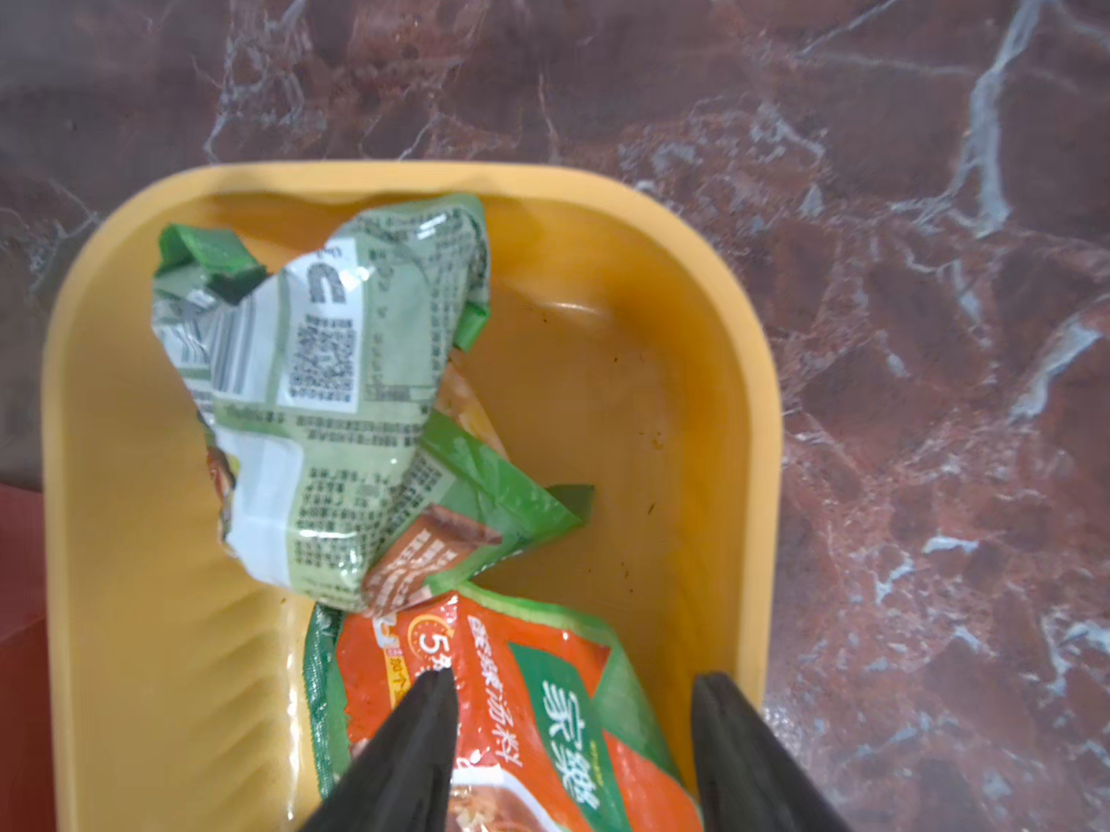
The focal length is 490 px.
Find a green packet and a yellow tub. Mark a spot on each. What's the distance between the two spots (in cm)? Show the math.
Green packet: pixel (374, 507), depth ≈ 9.0 cm
Yellow tub: pixel (622, 376), depth ≈ 15.6 cm
Difference in the image plane ≈ 5.9 cm
Depth difference = 15.6 − 9.0 = 6.6 cm
Straight-line distance = √(difference in the image plane² + depth difference²) = √(5.9² + 6.6²) = 8.9 cm
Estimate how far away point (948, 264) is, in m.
0.14
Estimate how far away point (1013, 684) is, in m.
0.15
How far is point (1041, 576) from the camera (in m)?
0.15
